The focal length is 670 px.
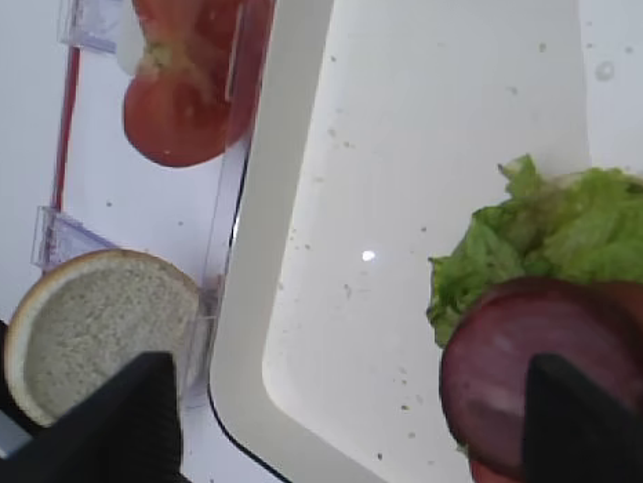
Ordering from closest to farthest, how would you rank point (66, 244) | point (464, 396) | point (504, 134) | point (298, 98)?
point (464, 396) → point (504, 134) → point (298, 98) → point (66, 244)

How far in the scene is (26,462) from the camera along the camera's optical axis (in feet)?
0.276

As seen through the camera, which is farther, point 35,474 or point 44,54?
point 44,54

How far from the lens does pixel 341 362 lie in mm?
286

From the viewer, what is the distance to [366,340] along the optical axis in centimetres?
27.6

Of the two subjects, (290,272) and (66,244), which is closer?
(290,272)

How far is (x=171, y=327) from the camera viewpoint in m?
0.318

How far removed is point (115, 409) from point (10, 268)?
41.2 cm

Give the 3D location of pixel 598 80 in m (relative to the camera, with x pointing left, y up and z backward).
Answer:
(-0.087, 0.051, -0.209)

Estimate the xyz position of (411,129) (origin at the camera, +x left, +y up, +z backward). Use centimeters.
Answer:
(-3.4, 4.3, -25.4)

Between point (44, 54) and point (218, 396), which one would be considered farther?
point (44, 54)

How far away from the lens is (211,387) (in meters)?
0.303

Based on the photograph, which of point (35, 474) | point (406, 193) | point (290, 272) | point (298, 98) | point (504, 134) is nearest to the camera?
point (35, 474)

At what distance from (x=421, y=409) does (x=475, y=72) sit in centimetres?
12.8

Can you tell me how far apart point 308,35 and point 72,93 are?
195 millimetres

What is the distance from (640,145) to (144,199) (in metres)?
0.256

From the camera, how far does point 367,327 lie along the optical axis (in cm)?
27.5

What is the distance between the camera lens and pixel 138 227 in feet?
1.227

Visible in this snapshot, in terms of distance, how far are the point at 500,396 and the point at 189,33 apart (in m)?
0.183

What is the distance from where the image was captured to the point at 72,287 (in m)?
0.288

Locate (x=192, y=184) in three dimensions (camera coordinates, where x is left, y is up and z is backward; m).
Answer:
(0.065, 0.029, -0.344)

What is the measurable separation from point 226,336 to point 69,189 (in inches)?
6.91

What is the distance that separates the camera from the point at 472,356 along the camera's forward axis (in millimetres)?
188
